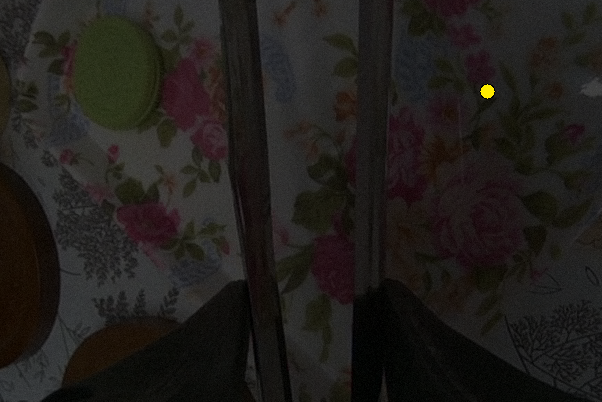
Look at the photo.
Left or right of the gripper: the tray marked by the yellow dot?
right
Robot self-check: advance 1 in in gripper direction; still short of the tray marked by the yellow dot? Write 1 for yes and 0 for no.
1
